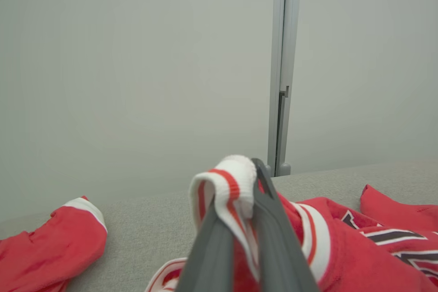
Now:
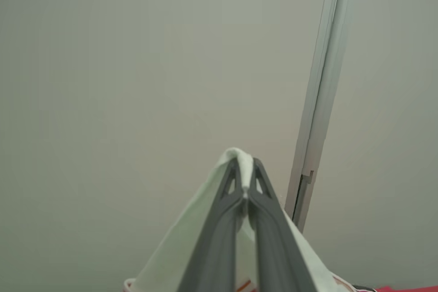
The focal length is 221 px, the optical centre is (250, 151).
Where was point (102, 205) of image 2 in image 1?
[127, 121]
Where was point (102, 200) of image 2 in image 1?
[126, 117]
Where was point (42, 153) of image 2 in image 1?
[75, 87]
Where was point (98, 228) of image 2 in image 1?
[128, 138]
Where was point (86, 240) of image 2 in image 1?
[122, 148]
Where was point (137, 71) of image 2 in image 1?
[128, 10]
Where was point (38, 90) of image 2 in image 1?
[60, 38]
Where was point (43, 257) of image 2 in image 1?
[95, 164]
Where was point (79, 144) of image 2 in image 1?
[100, 76]
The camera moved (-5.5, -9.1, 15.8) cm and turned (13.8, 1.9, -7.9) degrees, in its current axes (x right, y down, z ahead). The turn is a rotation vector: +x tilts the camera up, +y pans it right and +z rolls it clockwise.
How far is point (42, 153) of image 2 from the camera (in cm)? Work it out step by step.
In image 1: (75, 87)
Lens distortion: too large to triangulate
Depth ≈ 38.1 cm
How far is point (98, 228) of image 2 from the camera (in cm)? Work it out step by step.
In image 1: (128, 138)
Lens distortion: too large to triangulate
Depth ≈ 42.9 cm
